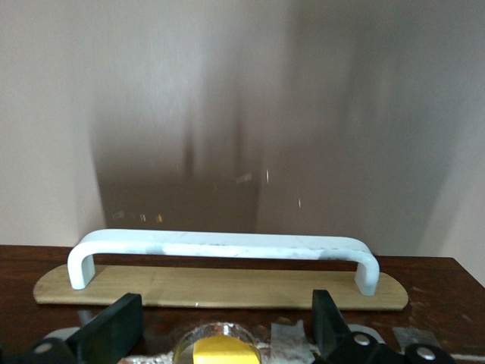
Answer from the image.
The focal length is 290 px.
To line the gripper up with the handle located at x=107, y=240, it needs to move 7 centimeters left.
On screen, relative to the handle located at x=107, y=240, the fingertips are lower.
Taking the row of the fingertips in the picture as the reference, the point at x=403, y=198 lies above it.
